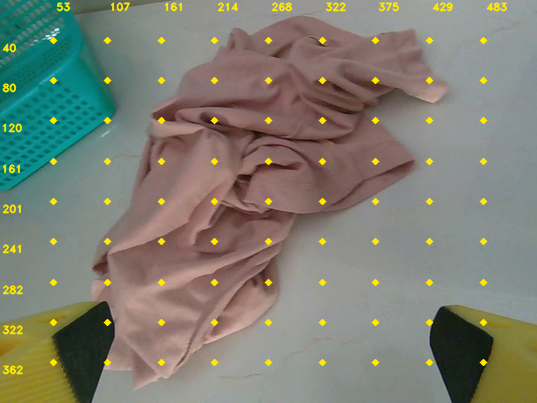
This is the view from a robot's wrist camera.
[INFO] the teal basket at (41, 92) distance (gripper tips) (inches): 15.2
